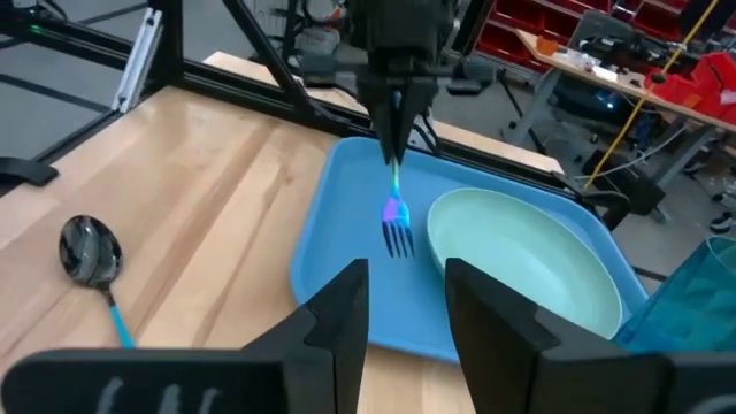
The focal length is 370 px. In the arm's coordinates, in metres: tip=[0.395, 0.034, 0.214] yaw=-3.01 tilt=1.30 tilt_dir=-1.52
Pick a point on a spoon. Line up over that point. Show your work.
Spoon: at (93, 253)
Where the gripper would land: below the picture
Gap right in the picture ≈ -0.188 m
Gap up in the picture ≈ 0.135 m
Picture right, in the arm's axes = (cos(yaw), sin(yaw)) = (cos(-3.01), sin(-3.01)) = (-0.991, -0.131)
Picture up, in the arm's axes = (-sin(yaw), cos(yaw)) = (0.131, -0.991)
Move = gap right * picture right + gap up * picture up = -0.188 * (-0.991, -0.131) + 0.135 * (0.131, -0.991) = (0.204, -0.109) m
Goal = tip + move = (0.395, 0.034) + (0.204, -0.109) = (0.599, -0.075) m
Distance to move = sqrt(0.204^2 + (-0.109)^2) = 0.231 m
Lined up before moving (within 0.02 m)? 0.231 >= 0.02, so no
